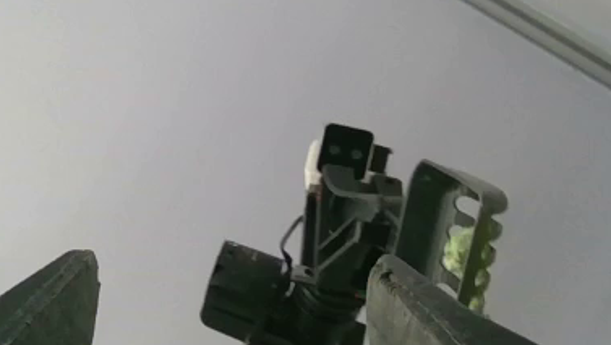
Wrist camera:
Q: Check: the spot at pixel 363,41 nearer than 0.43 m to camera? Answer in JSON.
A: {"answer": false}
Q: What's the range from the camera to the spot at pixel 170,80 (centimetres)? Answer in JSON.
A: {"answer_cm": 92}
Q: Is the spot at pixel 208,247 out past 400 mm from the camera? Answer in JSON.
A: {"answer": true}
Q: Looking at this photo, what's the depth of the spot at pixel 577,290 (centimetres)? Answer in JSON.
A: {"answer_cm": 96}
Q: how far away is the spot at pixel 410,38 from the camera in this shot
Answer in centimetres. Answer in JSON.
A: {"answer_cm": 93}
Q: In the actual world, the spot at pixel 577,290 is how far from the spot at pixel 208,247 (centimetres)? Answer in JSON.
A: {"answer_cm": 49}
